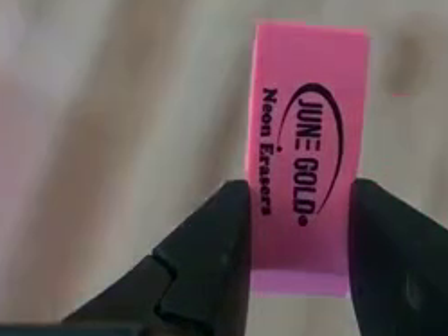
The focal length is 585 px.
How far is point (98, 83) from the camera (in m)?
0.292
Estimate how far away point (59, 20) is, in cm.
30.4
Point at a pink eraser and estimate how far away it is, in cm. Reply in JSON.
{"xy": [308, 152], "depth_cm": 10.3}
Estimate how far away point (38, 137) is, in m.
0.286
